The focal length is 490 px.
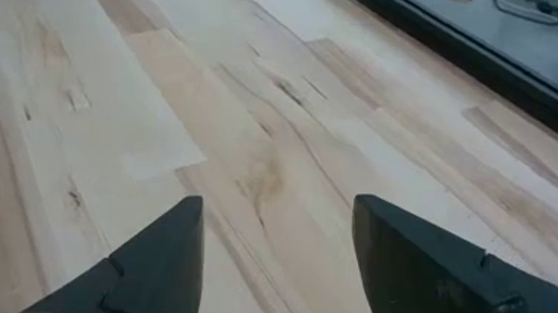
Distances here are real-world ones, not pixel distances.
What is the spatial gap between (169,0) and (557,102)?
1.009 ft

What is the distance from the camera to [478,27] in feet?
8.096

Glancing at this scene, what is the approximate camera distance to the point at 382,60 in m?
0.383

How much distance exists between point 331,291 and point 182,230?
0.150m

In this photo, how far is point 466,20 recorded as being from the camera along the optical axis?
8.239 ft

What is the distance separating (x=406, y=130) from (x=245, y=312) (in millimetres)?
169

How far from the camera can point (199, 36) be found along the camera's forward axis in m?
0.370

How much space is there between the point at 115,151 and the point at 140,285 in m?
0.214

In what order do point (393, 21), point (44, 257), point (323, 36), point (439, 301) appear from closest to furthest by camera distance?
point (439, 301) < point (44, 257) < point (323, 36) < point (393, 21)

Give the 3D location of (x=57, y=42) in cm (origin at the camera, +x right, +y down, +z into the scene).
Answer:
(-16.3, -8.4, 33.7)

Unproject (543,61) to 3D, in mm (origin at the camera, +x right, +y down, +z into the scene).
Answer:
(1193, -433, 2279)

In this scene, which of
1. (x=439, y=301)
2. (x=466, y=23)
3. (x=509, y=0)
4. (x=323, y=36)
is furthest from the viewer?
(x=509, y=0)

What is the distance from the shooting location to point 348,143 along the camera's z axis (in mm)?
300

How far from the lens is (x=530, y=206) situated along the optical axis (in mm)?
282

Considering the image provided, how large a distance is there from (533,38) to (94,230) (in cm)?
267.3

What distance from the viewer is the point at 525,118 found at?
34.9cm

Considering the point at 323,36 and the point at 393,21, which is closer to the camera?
the point at 323,36

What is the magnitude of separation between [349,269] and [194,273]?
153 millimetres

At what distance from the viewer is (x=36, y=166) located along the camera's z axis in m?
0.247

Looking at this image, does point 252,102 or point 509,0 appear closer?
point 252,102

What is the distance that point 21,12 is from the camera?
362mm

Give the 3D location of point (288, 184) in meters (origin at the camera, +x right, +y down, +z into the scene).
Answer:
(0.005, 0.015, 0.268)
